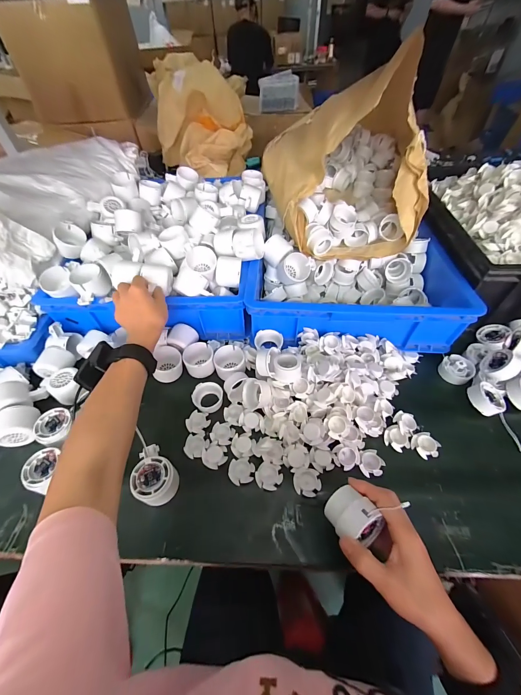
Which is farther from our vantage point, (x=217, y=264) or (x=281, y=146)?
(x=281, y=146)

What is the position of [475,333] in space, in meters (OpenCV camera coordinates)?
(0.445, -0.029, 0.577)

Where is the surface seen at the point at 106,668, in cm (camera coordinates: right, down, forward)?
(-9.9, 20.7, 18.0)

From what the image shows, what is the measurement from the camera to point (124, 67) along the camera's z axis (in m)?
1.324

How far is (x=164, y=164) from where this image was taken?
114.7cm

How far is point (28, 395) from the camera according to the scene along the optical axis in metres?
0.502

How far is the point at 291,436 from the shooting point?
45.0 cm

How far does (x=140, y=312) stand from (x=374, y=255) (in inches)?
18.93

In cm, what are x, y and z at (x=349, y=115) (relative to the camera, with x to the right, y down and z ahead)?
(18.2, -47.5, 57.2)

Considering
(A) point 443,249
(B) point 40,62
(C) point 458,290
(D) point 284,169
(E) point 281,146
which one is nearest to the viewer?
(C) point 458,290

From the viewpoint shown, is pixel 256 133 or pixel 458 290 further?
pixel 256 133

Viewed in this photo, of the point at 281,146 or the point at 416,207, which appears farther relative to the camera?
the point at 281,146

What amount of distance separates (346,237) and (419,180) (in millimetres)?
164

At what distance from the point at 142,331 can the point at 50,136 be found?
1552 mm

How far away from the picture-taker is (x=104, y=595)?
0.204 meters

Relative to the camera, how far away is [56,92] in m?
1.226

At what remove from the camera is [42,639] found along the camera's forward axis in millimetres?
175

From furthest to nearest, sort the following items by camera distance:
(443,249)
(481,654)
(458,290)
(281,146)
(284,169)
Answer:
(281,146), (284,169), (443,249), (458,290), (481,654)

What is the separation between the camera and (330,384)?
481 mm

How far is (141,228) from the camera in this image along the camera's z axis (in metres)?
0.645

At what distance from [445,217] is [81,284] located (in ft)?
2.437

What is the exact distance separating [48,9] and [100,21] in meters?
0.175

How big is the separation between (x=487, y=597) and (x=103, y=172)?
1.505 metres
